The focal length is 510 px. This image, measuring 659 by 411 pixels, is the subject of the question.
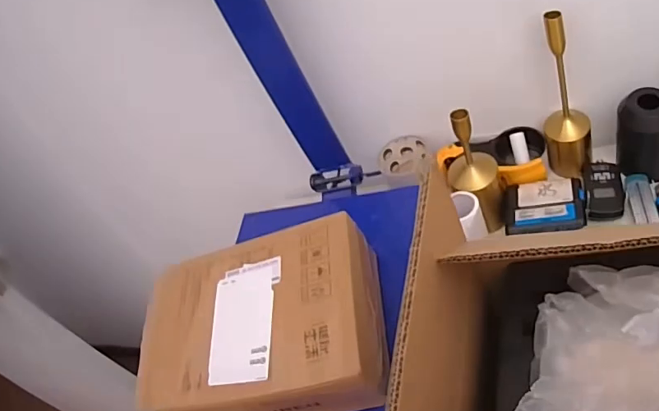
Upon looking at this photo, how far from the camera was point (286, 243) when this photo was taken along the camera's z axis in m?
0.58

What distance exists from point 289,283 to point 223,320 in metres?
0.09

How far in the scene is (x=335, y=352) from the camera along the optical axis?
0.47 meters

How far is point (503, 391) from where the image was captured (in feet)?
1.33

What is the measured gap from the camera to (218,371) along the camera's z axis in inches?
19.71

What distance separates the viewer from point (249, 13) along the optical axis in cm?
58.0

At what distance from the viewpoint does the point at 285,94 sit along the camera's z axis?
67.1 cm

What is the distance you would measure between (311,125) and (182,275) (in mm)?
274

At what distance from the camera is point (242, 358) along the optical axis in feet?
1.65

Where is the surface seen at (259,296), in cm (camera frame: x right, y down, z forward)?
(-7.9, 10.0, 54.6)

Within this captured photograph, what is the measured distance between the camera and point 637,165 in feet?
2.01

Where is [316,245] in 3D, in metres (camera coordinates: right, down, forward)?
(-0.015, 0.044, 0.557)

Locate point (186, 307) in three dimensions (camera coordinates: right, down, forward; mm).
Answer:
(-175, 123, 584)

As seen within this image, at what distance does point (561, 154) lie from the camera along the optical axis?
2.224 ft
